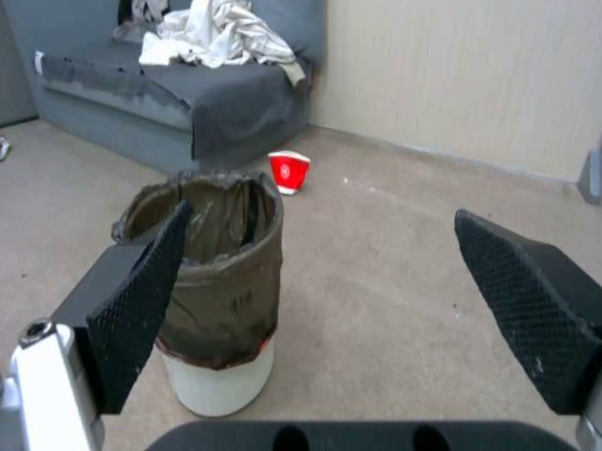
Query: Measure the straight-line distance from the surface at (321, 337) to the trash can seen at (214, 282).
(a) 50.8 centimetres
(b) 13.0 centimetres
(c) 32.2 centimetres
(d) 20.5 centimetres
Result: (c)
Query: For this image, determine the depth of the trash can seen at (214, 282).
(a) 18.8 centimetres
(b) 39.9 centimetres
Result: (b)
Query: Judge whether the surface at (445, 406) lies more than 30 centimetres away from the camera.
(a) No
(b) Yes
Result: (b)
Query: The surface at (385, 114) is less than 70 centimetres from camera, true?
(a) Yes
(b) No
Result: (b)
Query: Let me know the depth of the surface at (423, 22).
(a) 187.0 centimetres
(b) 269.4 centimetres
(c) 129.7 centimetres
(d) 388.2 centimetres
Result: (c)
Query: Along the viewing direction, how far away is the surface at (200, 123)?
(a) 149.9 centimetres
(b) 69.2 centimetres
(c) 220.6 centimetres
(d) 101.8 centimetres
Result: (d)
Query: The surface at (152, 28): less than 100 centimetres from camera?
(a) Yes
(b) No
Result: (b)
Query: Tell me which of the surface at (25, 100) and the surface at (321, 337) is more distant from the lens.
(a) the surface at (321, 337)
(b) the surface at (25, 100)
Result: (b)
